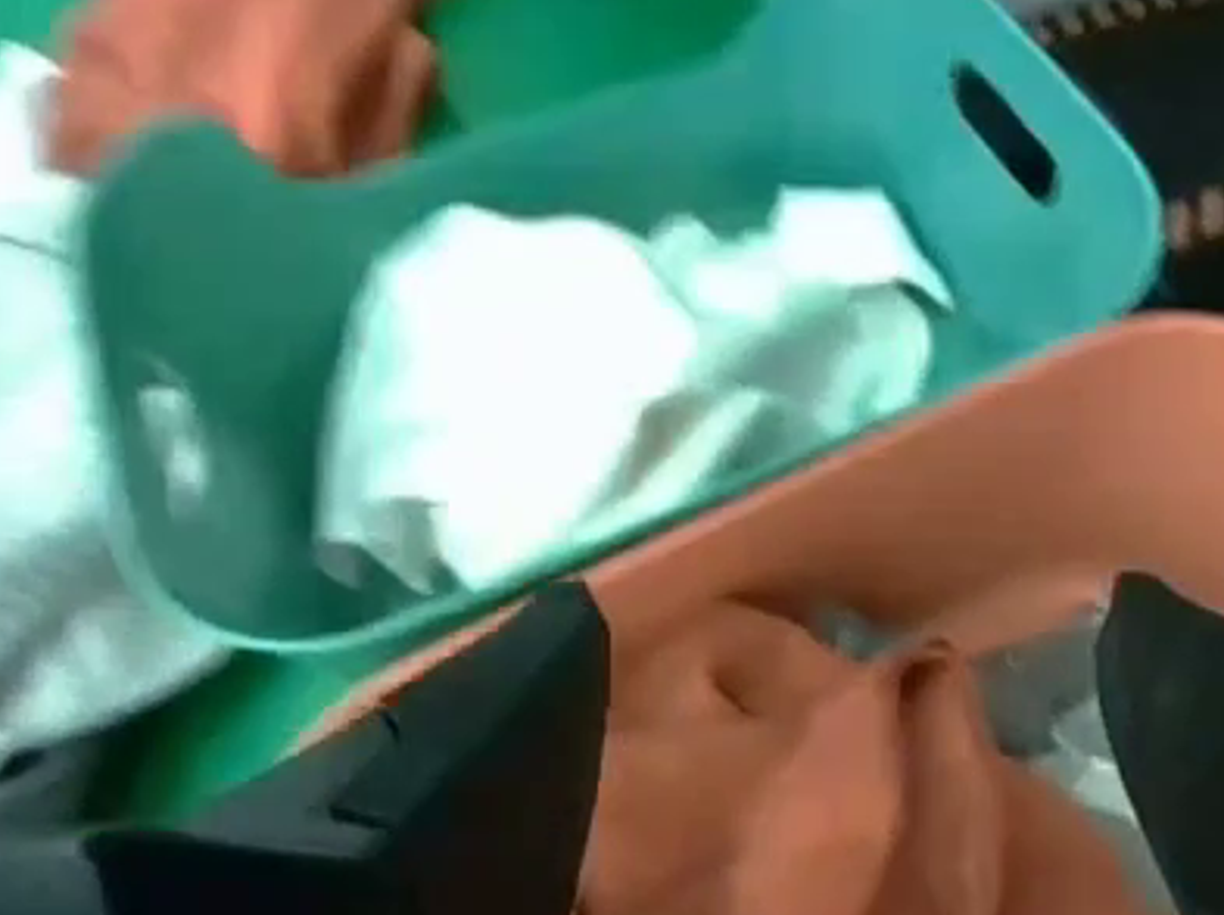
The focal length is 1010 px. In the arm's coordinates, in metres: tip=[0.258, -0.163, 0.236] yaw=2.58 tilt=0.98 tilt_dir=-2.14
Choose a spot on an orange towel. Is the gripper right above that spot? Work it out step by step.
Orange towel: pixel (811, 788)
Going straight down, the gripper lands at: (809, 864)
Gap right in the picture: about 0.000 m
Gap up in the picture: about 0.014 m
Picture right, in the arm's axes = (cos(yaw), sin(yaw)) = (cos(2.58), sin(2.58)) = (-0.846, 0.533)
Picture up, in the arm's axes = (-sin(yaw), cos(yaw)) = (-0.533, -0.846)
Move = gap right * picture right + gap up * picture up = 0.000 * (-0.846, 0.533) + 0.014 * (-0.533, -0.846) = (-0.007, -0.012) m
New position = tip + move = (0.258, -0.163) + (-0.007, -0.012) = (0.251, -0.175) m
Length of the move = sqrt((-0.007)^2 + (-0.012)^2) = 0.014 m
Lined up (within 0.02 m)? 0.014 < 0.02, so yes
